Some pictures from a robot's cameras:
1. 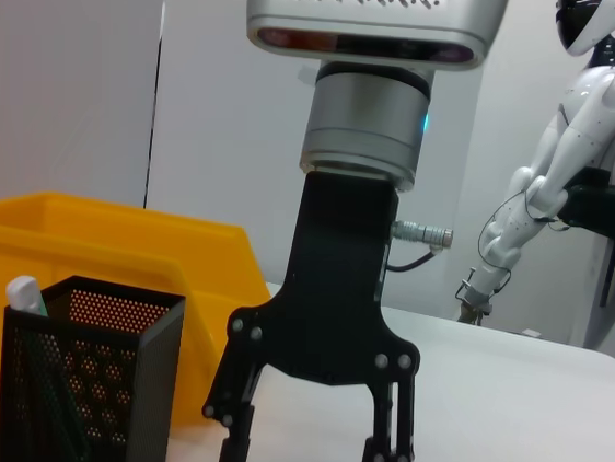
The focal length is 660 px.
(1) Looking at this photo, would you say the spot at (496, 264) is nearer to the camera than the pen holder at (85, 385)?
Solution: No.
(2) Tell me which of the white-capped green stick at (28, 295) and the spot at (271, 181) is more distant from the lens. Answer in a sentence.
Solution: The spot at (271, 181) is more distant.
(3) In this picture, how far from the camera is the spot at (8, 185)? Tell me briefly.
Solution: Depth: 61.2 cm.
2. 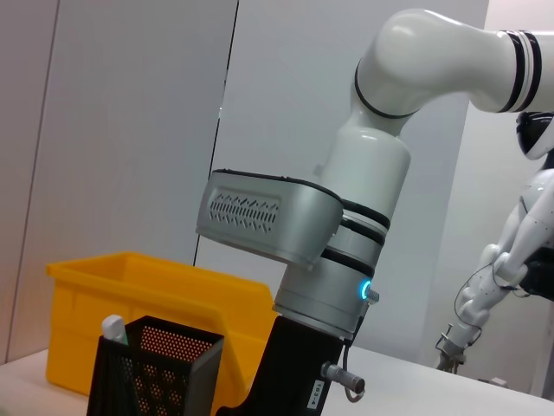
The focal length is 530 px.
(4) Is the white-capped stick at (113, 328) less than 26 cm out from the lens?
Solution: No.
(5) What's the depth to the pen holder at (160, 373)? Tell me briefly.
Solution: Roughly 36.4 cm.
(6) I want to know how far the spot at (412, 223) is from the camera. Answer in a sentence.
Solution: I'd say 84.5 cm.
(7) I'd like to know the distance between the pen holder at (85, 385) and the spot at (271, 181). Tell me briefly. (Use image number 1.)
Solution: Looks like 54.4 cm.
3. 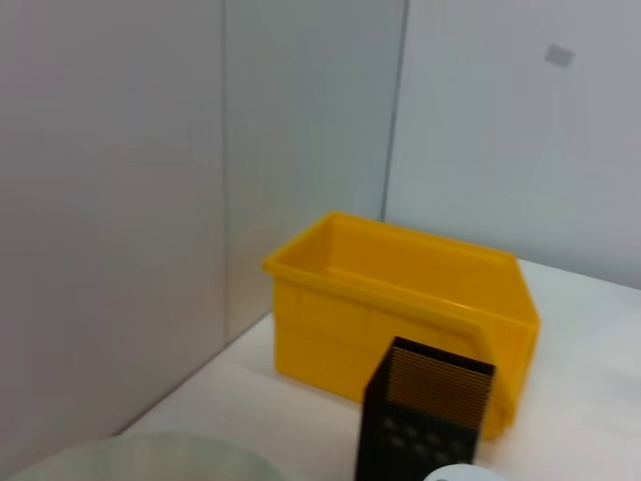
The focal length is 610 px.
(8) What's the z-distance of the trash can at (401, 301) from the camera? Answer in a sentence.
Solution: It's roughly 46.4 cm from the lens.
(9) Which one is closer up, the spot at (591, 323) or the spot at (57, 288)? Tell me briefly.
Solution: The spot at (57, 288), by the look of it.
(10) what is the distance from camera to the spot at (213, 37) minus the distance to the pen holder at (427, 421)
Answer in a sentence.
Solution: The spot at (213, 37) is farther by 10.5 cm.
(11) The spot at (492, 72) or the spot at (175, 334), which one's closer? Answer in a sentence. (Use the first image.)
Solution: The spot at (175, 334) is in front.
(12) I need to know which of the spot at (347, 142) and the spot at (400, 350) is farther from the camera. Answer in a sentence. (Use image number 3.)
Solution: That's the spot at (347, 142).
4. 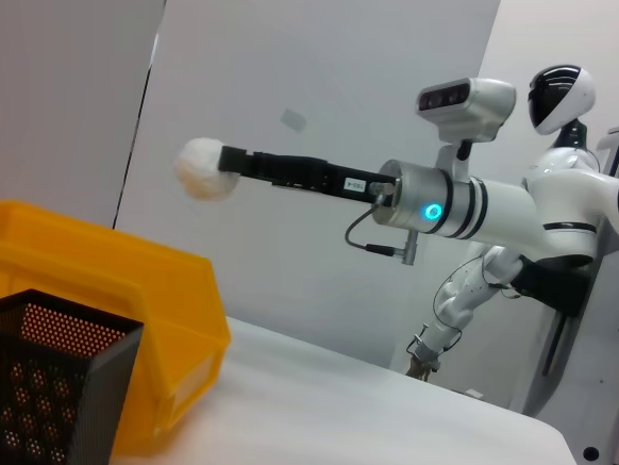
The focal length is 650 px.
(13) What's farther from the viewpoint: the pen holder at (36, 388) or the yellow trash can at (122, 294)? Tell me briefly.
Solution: the yellow trash can
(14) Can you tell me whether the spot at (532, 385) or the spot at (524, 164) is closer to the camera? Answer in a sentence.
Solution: The spot at (532, 385) is closest.
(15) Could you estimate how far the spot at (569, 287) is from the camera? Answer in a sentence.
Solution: It's about 193.0 cm away.
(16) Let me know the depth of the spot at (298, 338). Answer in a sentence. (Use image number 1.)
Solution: It's about 29.9 cm away.
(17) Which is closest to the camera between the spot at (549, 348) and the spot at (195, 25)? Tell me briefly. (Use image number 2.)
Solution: Looks like the spot at (195, 25).
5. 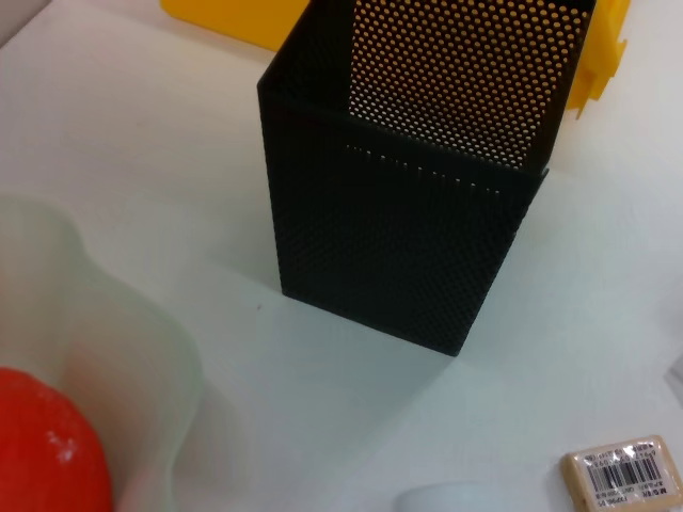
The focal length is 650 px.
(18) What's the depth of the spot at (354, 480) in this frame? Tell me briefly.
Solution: Around 21.9 cm.
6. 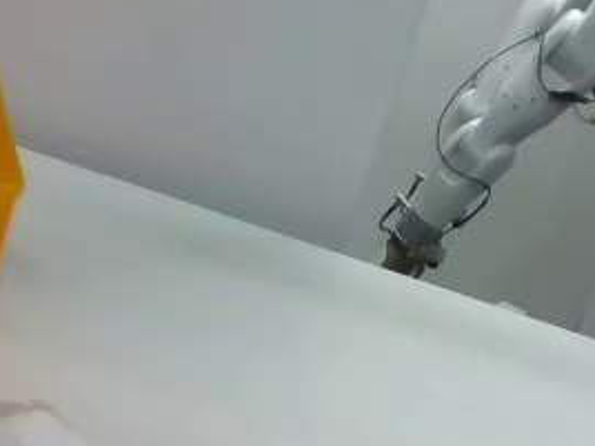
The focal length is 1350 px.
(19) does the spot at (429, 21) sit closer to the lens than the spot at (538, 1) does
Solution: No.
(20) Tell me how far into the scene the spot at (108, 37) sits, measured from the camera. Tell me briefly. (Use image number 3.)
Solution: Estimated at 38.2 cm.
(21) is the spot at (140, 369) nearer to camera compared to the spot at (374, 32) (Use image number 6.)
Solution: Yes.
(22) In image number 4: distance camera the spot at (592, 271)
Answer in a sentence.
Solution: The spot at (592, 271) sits about 191.3 cm away.
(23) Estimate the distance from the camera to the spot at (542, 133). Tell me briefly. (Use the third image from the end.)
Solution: Close to 199.8 cm.
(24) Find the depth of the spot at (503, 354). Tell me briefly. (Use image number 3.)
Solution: Maybe 57.1 cm.
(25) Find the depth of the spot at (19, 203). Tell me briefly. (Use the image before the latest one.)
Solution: Somewhere near 21.3 cm.
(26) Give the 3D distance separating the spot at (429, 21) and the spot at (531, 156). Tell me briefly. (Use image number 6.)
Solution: Estimated: 33.0 cm.
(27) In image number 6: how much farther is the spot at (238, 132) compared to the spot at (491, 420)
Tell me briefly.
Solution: Something like 21.7 cm.
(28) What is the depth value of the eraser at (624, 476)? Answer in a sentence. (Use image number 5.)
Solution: The camera is 20.8 cm from the eraser at (624, 476).
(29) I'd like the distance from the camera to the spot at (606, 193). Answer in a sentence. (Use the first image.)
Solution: The spot at (606, 193) sits about 189.8 cm away.
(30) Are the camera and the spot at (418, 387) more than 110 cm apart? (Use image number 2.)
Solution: No.
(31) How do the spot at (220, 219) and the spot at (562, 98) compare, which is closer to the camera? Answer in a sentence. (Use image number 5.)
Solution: The spot at (562, 98) is nearer.
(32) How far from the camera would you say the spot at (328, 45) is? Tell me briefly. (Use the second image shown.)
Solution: Roughly 86.9 cm from the viewpoint.
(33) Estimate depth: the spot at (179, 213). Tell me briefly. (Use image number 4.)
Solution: Depth: 85.0 cm.
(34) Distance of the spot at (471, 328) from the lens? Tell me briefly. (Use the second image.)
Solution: 189.2 cm or so.
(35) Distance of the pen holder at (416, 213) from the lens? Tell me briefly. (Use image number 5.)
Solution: Looks like 17.5 cm.
